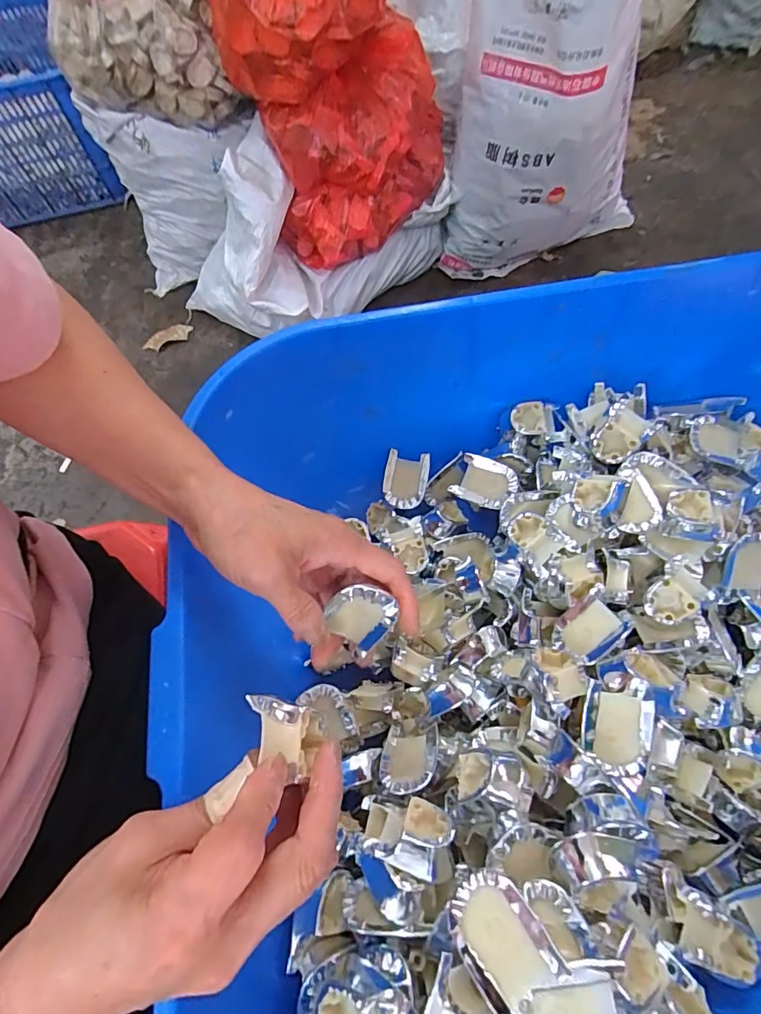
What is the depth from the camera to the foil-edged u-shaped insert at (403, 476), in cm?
45.3
